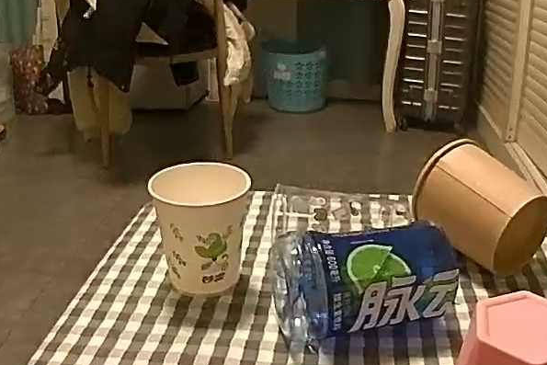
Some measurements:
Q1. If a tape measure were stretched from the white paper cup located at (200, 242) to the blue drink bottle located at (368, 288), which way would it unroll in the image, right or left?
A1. right

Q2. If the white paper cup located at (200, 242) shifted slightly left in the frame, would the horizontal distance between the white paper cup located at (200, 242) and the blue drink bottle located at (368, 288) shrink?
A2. no

